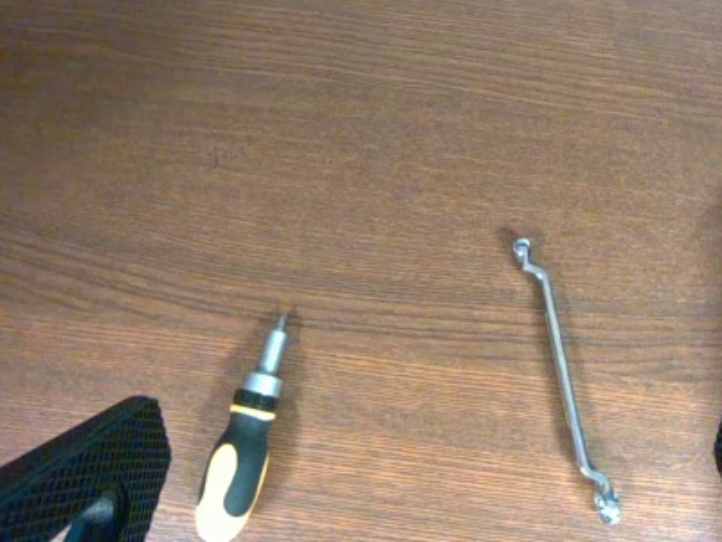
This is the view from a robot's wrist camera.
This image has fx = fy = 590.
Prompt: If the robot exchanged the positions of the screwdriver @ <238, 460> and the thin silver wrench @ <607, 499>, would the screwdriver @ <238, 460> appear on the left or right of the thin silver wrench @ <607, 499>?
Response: right

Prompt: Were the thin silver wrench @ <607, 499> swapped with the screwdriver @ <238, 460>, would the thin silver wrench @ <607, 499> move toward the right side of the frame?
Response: no

